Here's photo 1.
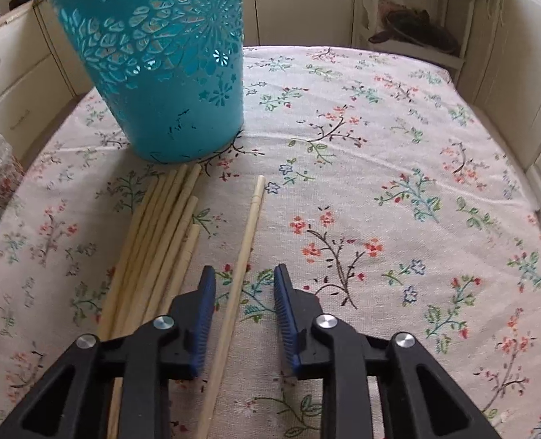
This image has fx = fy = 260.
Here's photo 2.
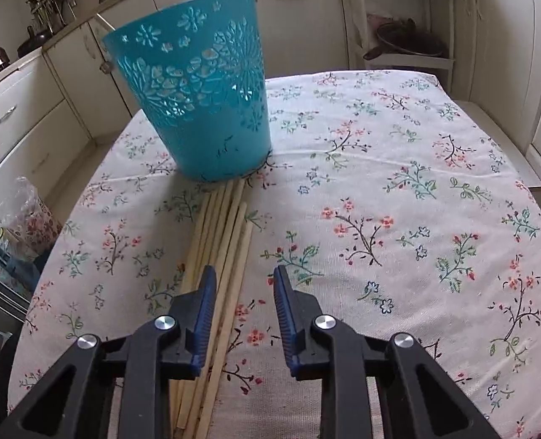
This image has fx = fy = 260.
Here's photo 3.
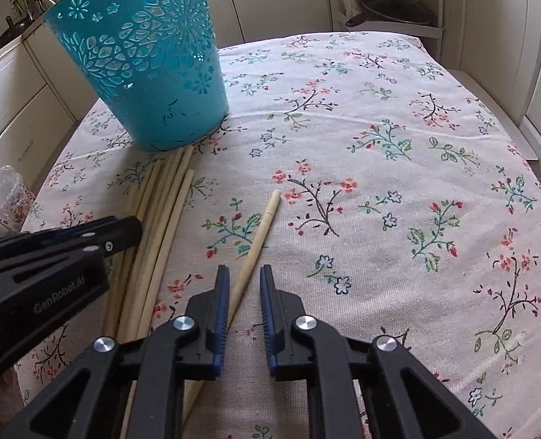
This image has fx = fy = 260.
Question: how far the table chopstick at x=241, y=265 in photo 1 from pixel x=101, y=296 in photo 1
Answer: It comes to 8.5 cm.

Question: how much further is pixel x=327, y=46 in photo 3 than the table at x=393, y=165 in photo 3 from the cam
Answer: About 12.0 cm further away.

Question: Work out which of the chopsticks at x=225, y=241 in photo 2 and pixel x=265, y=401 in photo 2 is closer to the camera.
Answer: Pixel x=265, y=401 in photo 2 is closer.

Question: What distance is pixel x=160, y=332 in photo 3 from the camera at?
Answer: Roughly 7.1 cm.

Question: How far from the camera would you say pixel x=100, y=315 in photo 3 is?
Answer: Maybe 12.7 cm.

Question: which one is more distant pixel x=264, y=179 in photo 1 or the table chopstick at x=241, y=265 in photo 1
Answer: Pixel x=264, y=179 in photo 1 is further.

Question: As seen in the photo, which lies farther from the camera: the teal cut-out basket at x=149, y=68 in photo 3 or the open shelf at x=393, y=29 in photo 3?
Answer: The open shelf is deeper.

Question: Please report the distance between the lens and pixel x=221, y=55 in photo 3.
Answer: Roughly 31.3 cm from the viewpoint.

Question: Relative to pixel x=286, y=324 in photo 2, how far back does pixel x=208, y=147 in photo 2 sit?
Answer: It's 11.5 cm farther away.

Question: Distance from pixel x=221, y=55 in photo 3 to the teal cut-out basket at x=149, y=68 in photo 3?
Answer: The distance is about 22.1 cm.

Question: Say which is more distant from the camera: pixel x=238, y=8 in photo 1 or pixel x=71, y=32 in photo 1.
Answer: That would be pixel x=238, y=8 in photo 1.

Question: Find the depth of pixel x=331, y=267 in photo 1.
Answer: About 13.2 cm.

